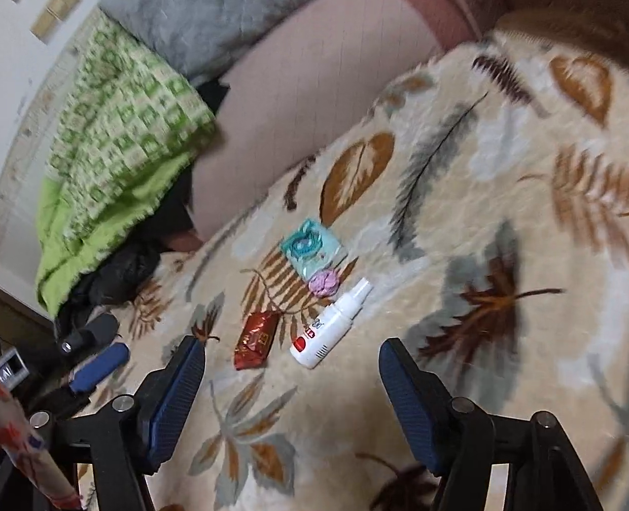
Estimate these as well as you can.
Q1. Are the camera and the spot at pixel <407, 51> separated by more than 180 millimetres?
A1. Yes

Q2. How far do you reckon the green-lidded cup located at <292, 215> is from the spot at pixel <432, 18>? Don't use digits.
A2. No green-lidded cup visible

